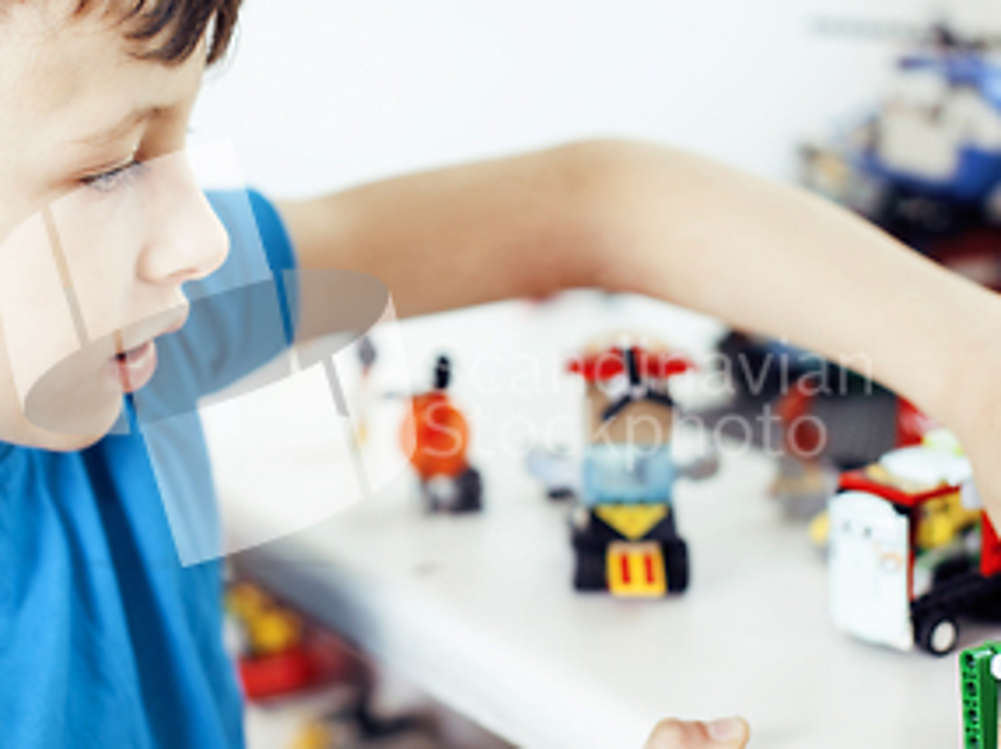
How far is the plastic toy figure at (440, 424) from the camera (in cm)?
60.2
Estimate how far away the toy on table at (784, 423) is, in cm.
63.5
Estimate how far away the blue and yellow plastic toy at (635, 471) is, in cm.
54.1
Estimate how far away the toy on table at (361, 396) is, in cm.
59.8
